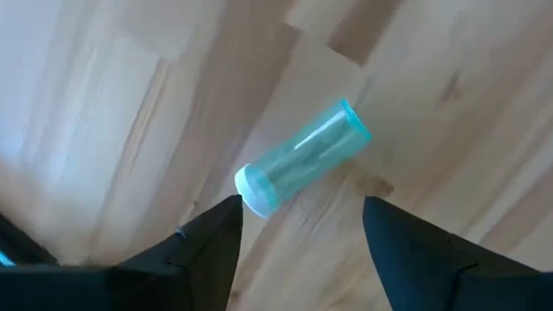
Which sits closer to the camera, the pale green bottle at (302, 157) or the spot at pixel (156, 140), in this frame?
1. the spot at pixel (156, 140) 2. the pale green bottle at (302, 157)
2.
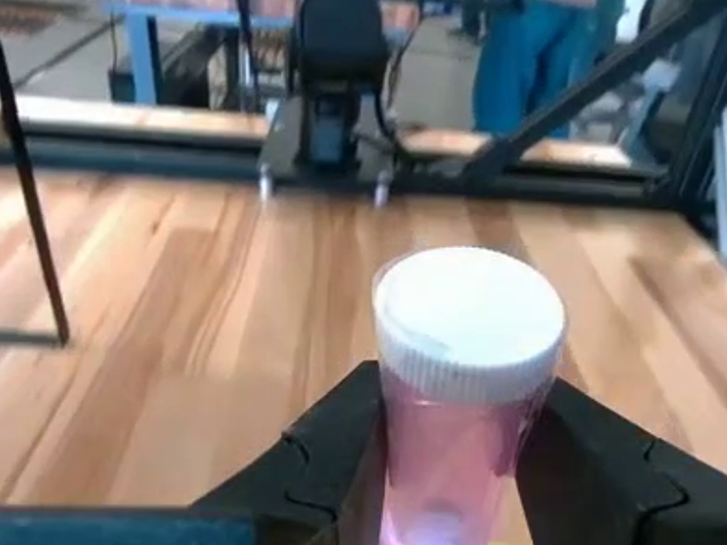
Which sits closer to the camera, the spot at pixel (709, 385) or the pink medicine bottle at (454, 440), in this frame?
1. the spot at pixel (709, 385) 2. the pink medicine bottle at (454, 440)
2.
